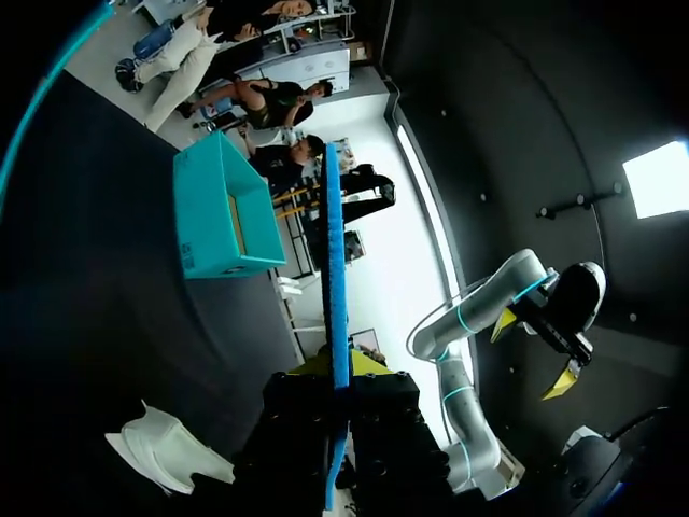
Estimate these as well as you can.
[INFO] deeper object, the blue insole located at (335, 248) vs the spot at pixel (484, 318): The spot at pixel (484, 318)
